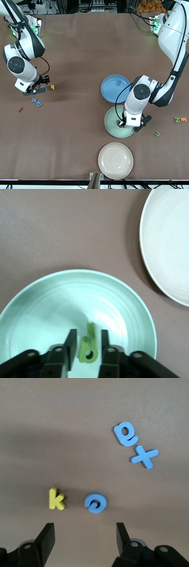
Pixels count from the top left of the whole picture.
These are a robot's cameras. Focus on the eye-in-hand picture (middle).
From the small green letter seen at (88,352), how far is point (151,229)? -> 19 centimeters
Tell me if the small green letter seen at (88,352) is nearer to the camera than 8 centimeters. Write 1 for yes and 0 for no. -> 0
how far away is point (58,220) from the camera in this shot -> 20 centimeters
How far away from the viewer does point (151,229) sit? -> 21 centimeters
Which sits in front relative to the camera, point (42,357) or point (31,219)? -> point (42,357)
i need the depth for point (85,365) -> 21 centimeters
